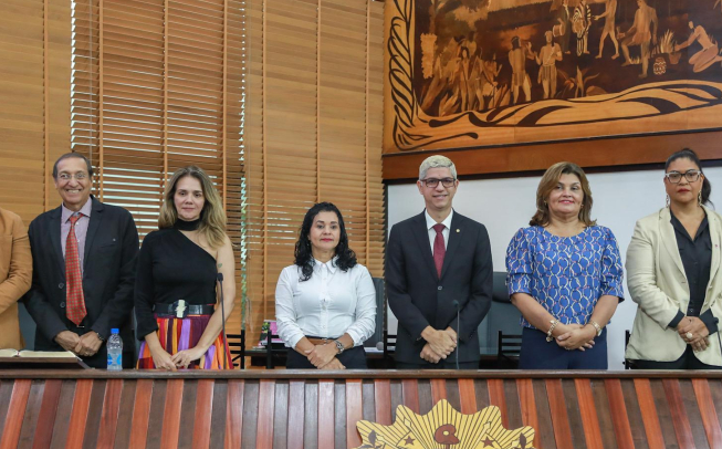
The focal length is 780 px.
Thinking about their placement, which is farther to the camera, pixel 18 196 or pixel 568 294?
pixel 18 196

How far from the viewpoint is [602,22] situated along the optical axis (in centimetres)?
495

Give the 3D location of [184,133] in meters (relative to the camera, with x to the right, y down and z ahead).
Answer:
(-1.14, -0.59, 5.14)

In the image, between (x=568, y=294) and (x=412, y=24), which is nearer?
(x=568, y=294)

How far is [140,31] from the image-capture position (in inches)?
196

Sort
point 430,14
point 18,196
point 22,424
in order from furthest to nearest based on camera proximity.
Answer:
point 430,14 > point 18,196 > point 22,424

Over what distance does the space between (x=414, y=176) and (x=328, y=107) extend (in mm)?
785

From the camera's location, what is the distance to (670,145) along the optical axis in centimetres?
466

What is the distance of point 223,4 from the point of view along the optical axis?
526 centimetres

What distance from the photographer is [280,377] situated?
230 centimetres

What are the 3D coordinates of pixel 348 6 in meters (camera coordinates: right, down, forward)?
(-0.08, -1.59, 5.74)

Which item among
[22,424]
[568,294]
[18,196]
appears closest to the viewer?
[22,424]

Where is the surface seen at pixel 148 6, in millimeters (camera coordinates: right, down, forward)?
(-1328, -1368, 5014)

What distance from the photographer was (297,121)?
552 centimetres

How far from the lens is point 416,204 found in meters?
5.69

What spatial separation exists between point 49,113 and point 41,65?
0.28 metres

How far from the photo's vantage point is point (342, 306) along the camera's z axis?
3.06 meters

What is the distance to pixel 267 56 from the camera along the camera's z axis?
212 inches

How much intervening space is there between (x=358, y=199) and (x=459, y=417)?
3.58m

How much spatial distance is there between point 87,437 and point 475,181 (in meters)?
3.75

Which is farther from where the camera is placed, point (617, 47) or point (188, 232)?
point (617, 47)

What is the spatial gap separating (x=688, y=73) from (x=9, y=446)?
13.6 feet

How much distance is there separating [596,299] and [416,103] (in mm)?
2983
